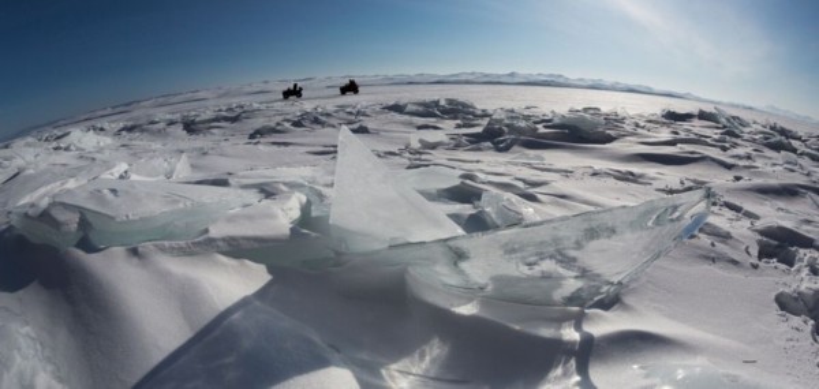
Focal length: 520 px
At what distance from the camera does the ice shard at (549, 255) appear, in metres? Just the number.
1.61
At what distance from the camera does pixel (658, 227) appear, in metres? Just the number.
1.66
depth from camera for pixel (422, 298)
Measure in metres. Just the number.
1.62
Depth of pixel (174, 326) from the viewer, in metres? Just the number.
1.45
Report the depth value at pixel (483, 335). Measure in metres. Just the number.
1.56
